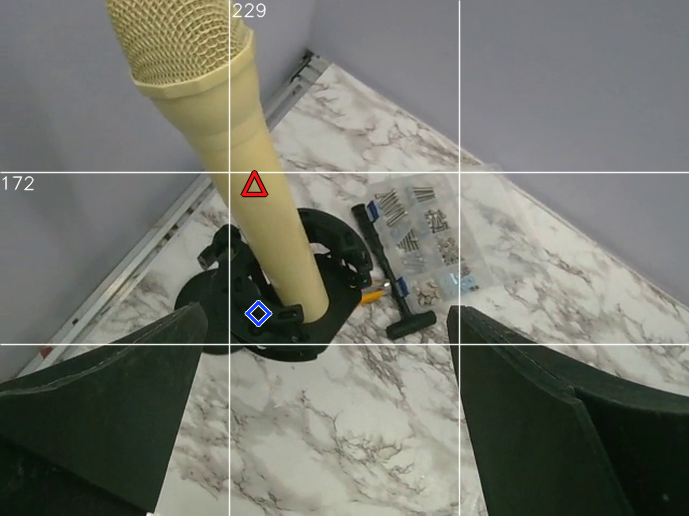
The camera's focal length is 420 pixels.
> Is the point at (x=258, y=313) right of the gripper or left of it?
Left.
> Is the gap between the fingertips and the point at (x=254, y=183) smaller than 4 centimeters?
No.
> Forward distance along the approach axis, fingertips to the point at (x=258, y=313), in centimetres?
5.4 centimeters.
